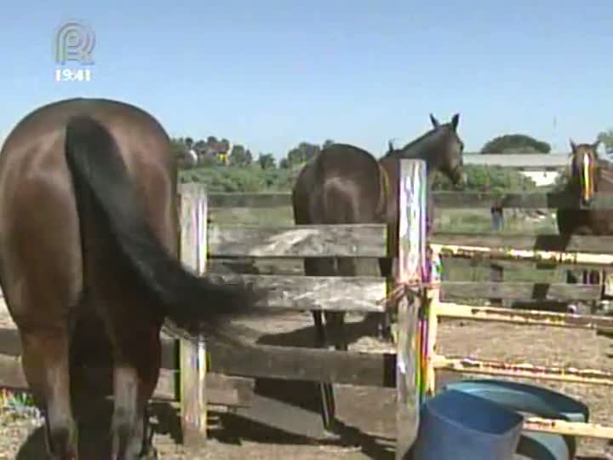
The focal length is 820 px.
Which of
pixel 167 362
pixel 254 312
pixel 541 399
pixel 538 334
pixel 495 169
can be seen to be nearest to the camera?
pixel 254 312

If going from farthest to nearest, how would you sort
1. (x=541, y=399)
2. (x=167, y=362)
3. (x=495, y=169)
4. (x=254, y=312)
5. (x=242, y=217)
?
1. (x=495, y=169)
2. (x=242, y=217)
3. (x=167, y=362)
4. (x=541, y=399)
5. (x=254, y=312)

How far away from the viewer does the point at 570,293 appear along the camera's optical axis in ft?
27.6

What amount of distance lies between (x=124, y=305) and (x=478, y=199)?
6.60 meters

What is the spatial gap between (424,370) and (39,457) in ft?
6.97

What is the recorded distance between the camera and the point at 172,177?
11.4 feet

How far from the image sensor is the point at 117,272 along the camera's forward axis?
2994 millimetres

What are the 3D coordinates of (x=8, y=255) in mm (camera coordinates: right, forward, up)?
(-1173, 3223, -102)

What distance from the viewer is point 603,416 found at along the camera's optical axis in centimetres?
512

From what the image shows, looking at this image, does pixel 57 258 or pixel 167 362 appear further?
pixel 167 362

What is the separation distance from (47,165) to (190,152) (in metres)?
2.87

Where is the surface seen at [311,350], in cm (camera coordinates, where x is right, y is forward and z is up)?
(3, 444, -65)

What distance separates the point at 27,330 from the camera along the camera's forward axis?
325cm

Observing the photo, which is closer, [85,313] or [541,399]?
[85,313]

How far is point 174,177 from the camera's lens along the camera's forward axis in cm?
352

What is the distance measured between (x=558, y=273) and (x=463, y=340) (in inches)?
181

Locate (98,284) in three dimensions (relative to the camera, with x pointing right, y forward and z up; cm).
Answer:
(-79, 309, -20)

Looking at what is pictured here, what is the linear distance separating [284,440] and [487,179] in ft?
98.2

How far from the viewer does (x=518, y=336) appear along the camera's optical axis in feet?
26.3

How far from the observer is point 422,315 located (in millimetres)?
4070

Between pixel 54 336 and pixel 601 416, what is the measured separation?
350cm

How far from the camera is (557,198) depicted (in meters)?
8.77

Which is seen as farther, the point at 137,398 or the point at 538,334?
the point at 538,334
